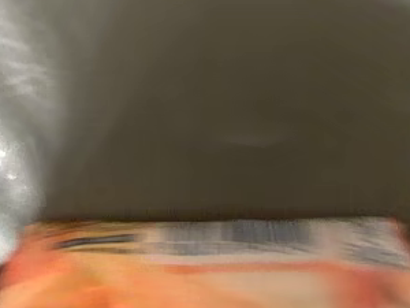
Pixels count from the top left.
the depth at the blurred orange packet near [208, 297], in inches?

2.8in

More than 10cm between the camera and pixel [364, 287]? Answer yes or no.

no

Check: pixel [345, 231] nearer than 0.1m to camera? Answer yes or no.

yes

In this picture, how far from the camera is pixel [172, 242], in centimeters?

8.0cm

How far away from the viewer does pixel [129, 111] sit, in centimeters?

8.0cm

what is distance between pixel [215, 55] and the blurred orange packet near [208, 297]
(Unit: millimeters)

39mm

